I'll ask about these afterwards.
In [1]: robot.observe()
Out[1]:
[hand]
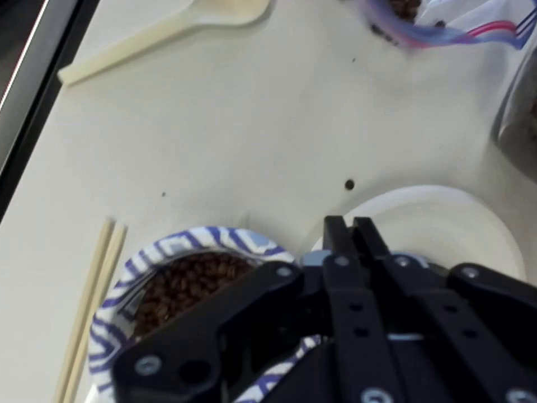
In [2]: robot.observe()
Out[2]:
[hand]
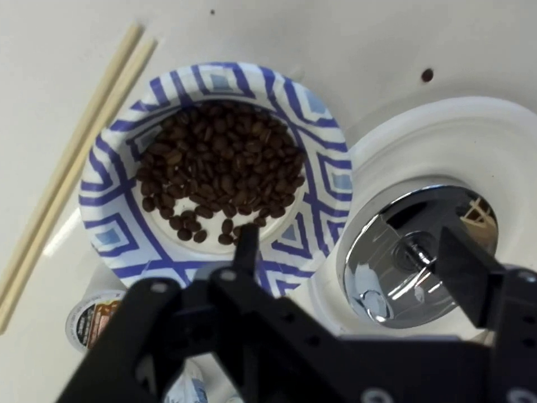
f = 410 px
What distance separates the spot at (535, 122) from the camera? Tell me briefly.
0.268 meters from the camera.

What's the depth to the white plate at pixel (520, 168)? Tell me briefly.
Approximately 0.292 meters.

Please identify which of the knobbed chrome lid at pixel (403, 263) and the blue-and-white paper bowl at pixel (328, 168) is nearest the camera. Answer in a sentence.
That would be the blue-and-white paper bowl.

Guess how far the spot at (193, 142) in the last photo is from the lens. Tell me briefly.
Estimated at 0.232 meters.

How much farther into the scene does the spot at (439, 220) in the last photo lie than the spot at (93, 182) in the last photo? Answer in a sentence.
The spot at (439, 220) in the last photo is 0.101 meters farther back.

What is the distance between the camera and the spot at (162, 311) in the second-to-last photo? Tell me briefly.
Looks like 0.279 meters.

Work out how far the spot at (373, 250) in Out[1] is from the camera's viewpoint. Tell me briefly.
0.138 meters from the camera.

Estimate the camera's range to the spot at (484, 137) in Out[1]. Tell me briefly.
Looks like 0.341 meters.

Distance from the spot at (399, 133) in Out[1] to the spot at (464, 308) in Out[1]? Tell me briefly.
approx 0.244 meters

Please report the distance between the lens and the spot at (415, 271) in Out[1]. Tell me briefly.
Approximately 0.122 meters.

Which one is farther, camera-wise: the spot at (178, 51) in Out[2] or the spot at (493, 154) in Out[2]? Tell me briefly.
The spot at (493, 154) in Out[2], I'd say.

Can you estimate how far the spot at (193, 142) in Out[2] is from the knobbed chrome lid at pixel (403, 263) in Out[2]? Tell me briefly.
Around 0.188 meters, point to point.

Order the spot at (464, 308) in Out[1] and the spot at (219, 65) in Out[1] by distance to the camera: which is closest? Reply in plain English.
The spot at (464, 308) in Out[1], by the look of it.

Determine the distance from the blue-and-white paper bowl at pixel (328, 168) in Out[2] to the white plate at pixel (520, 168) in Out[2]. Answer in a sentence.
The distance is about 0.155 meters.

